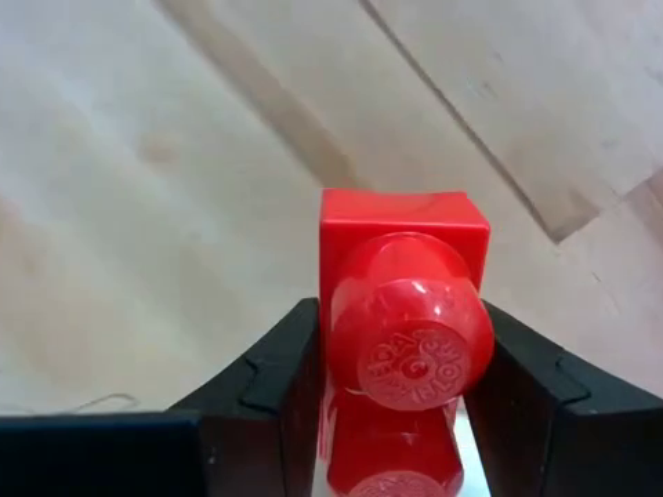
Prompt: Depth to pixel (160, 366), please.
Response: about 17.6 cm

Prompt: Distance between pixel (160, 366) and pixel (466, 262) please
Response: about 13.7 cm

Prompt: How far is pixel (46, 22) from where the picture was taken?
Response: about 13.8 cm

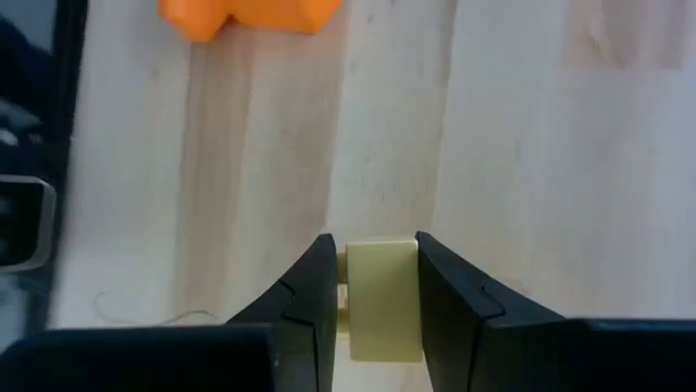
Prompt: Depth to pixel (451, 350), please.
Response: about 7.2 cm

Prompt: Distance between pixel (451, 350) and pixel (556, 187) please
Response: about 10.1 cm

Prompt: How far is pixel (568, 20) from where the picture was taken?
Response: about 14.3 cm

